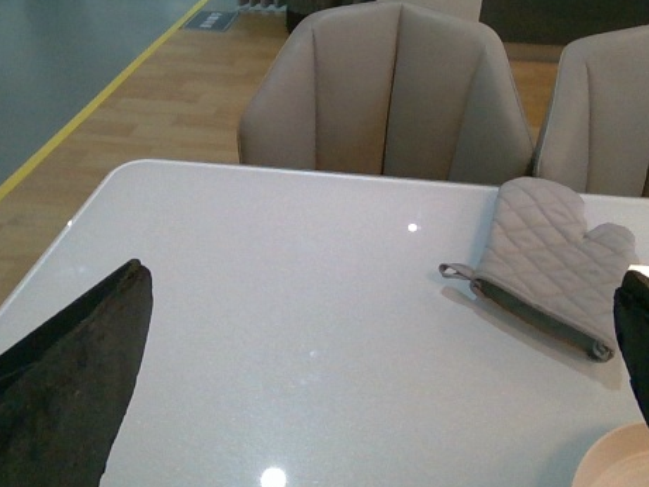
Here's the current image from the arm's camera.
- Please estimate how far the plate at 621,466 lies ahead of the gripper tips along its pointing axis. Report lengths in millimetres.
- 170 millimetres
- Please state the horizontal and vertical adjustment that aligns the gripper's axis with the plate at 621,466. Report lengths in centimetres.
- right: 21.1 centimetres, then down: 33.4 centimetres
